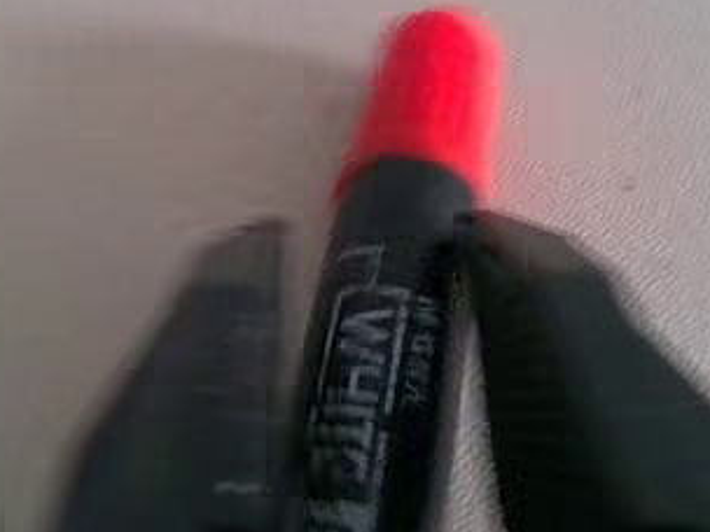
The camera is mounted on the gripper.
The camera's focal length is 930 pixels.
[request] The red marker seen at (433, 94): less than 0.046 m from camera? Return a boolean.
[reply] False
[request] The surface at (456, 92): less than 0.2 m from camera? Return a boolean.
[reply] True
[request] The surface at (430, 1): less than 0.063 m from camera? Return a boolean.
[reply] False
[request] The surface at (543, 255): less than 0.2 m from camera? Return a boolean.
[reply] True
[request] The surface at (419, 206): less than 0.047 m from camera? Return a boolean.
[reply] False
